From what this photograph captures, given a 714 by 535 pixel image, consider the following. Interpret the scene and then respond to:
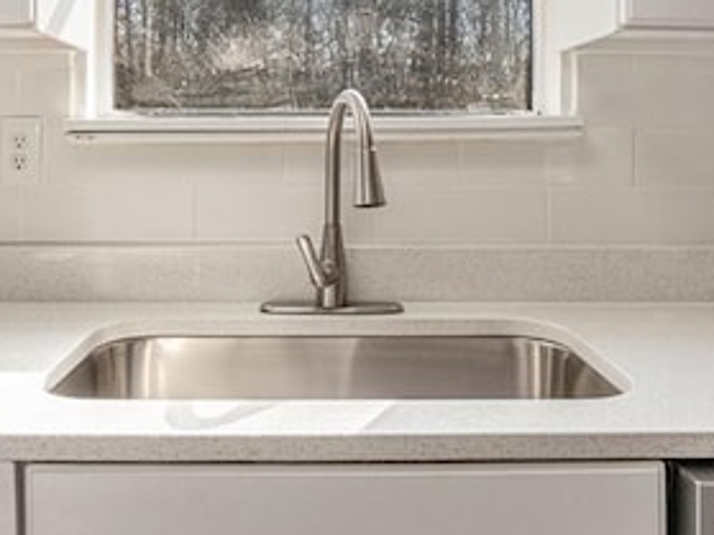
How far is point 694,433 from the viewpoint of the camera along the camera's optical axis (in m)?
1.04

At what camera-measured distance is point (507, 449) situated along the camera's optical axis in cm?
103

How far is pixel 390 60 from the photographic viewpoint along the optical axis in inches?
70.2

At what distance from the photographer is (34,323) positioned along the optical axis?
1524mm

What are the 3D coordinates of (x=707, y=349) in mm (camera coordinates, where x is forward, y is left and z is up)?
(1394, -482, -110)

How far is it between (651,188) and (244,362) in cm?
77

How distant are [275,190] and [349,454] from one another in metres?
0.77

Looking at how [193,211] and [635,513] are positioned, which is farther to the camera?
[193,211]

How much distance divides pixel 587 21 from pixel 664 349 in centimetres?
52

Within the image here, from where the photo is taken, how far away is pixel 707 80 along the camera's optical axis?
5.62 ft

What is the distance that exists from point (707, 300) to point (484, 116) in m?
0.50

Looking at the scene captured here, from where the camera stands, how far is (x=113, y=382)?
1.56m

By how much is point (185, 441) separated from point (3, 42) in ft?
2.99

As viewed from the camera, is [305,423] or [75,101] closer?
[305,423]

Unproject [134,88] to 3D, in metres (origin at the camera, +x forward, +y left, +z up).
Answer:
(1.77, 0.41, 0.33)

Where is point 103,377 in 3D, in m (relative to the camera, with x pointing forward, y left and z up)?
(1.55, 0.40, -0.17)

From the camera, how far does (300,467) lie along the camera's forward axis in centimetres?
103

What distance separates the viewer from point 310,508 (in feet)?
3.40

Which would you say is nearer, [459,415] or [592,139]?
[459,415]

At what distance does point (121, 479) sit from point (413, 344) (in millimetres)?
681

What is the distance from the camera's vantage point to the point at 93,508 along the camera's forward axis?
1.02 meters
